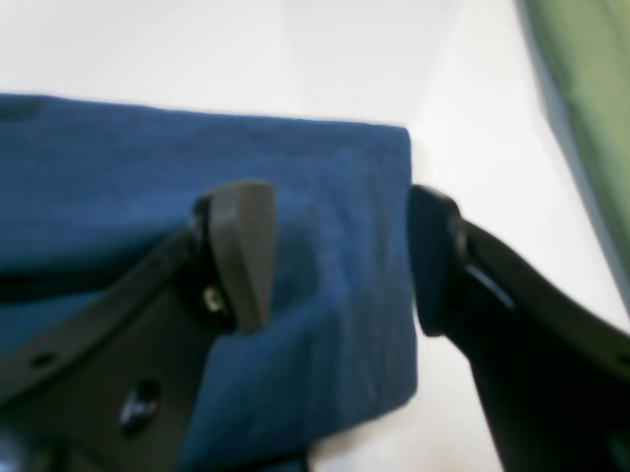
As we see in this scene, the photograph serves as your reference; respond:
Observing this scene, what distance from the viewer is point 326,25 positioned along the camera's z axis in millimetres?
234

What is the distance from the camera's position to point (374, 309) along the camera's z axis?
0.504ft

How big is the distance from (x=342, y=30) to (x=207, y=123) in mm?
117

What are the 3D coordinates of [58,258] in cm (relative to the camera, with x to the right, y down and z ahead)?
(-10.4, 0.9, 15.4)

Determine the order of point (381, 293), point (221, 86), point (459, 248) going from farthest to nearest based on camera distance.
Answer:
point (221, 86) > point (381, 293) > point (459, 248)

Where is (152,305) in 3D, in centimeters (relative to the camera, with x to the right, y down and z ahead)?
(-3.1, 1.3, 7.2)

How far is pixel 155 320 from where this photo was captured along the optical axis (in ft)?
0.238

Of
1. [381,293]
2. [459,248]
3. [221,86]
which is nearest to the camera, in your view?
[459,248]

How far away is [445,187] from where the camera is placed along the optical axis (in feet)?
0.634

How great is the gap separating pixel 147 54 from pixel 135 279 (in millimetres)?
197

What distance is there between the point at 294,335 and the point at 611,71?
25.0 centimetres

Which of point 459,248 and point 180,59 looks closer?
point 459,248

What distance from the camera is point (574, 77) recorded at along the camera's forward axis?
21.0 centimetres

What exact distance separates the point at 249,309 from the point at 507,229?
0.154 metres

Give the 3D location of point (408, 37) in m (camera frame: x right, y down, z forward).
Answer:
(0.062, -0.130, 0.232)

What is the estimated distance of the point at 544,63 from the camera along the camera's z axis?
225 mm

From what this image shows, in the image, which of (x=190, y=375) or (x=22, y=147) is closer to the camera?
(x=190, y=375)

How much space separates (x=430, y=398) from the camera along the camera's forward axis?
156mm

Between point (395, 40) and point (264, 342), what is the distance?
0.665 feet

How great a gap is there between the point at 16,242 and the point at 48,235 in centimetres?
1.3

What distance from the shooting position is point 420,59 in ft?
0.740

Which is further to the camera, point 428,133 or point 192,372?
point 428,133

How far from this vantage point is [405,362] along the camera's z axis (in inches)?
6.01
